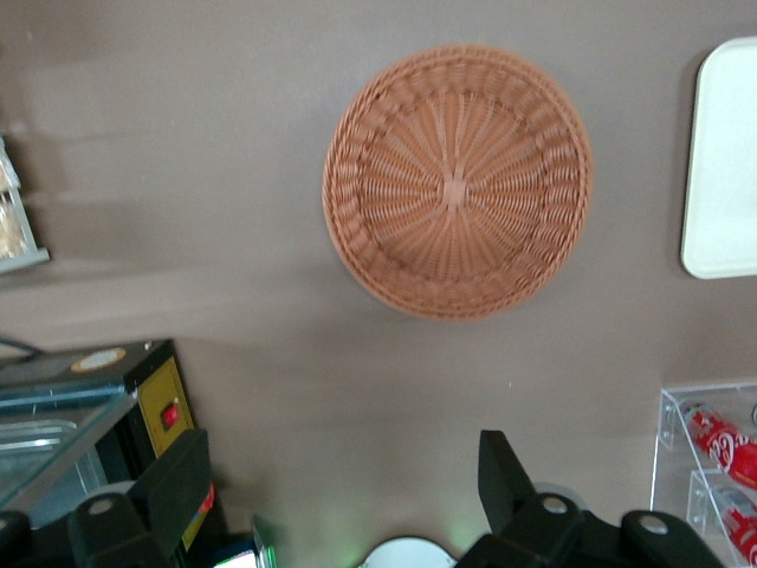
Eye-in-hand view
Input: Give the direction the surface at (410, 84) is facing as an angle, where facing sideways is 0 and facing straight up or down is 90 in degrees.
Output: roughly 39°
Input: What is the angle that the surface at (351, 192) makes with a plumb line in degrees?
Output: roughly 36°
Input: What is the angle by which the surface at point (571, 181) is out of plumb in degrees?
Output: roughly 38°
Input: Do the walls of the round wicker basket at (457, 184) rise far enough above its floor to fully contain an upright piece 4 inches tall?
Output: no
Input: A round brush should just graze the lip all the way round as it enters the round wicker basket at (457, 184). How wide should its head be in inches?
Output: roughly 11 inches
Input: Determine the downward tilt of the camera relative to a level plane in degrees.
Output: roughly 74°
